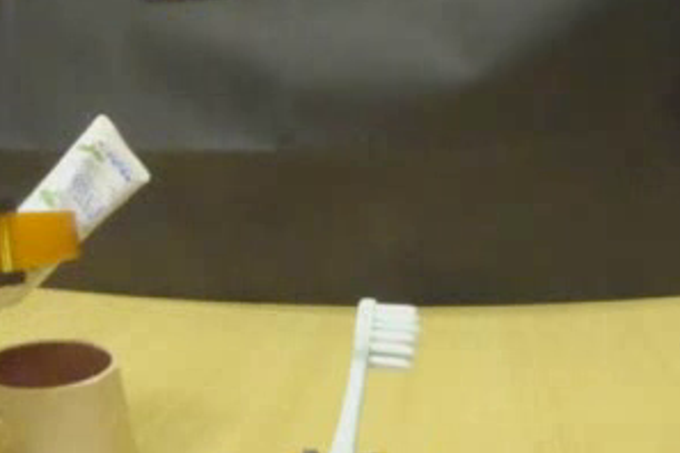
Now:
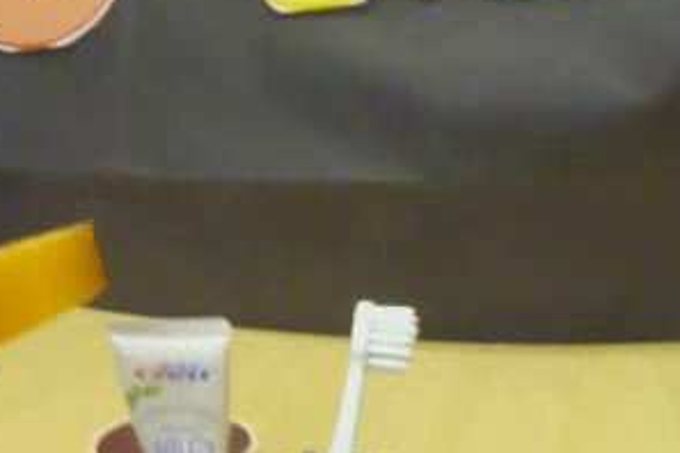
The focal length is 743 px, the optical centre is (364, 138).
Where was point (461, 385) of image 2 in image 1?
[311, 341]
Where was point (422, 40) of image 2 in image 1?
[277, 21]
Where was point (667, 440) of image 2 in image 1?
[493, 381]
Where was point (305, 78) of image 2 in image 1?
[170, 57]
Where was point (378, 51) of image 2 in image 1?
[237, 32]
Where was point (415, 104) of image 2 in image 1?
[266, 81]
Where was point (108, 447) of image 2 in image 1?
out of view
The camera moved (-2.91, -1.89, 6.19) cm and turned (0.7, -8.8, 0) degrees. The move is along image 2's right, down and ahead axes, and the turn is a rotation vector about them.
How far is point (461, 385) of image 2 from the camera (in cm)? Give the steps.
In image 1: (311, 341)
Lens distortion: too large to triangulate
Depth ≈ 54.5 cm
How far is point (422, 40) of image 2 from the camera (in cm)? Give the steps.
In image 1: (277, 21)
Lens distortion: too large to triangulate
Depth ≈ 63.2 cm
